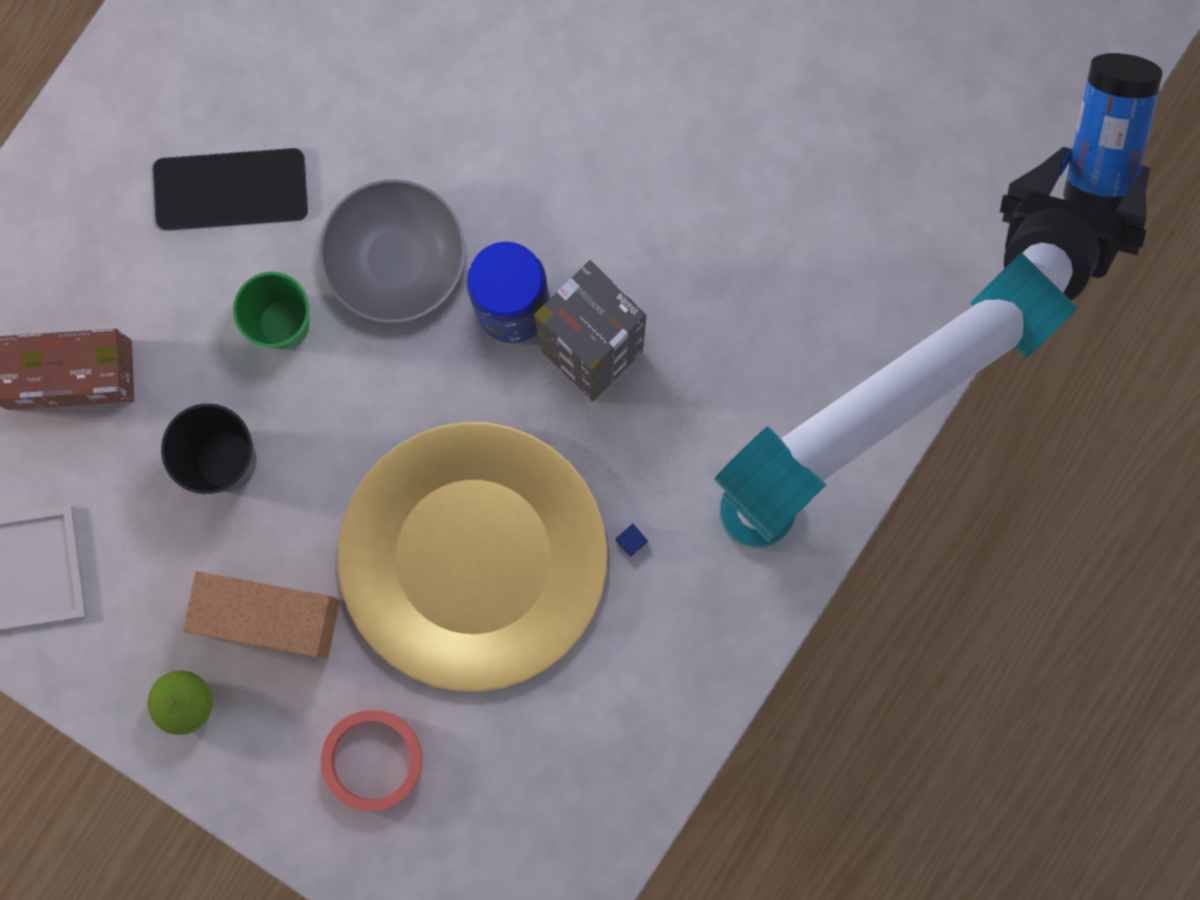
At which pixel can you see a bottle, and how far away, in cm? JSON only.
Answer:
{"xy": [1112, 129], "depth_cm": 186.2}

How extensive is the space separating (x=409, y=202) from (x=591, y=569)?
1.338 feet

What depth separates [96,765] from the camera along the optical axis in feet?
9.89

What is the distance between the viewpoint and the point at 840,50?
2.21m

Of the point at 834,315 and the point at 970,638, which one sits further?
the point at 970,638

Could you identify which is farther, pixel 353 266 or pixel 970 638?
pixel 970 638

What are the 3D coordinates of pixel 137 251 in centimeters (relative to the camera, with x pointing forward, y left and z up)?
(219.3, 46.3, 19.9)

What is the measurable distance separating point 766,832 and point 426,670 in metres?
1.01

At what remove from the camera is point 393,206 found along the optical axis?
7.165 feet

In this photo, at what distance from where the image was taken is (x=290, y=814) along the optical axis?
6.987 ft

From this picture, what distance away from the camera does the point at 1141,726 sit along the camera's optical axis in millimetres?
3014

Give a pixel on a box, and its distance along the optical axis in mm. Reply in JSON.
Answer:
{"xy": [66, 369], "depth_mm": 2109}

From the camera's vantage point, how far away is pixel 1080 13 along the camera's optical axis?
221.7cm

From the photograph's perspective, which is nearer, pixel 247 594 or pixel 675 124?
pixel 247 594

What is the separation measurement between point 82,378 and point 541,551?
0.47 meters

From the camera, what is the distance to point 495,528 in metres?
2.16

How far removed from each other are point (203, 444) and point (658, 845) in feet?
1.95

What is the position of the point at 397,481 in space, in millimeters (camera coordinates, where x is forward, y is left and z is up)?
(2154, 199, -31)

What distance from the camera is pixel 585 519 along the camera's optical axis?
2146 mm
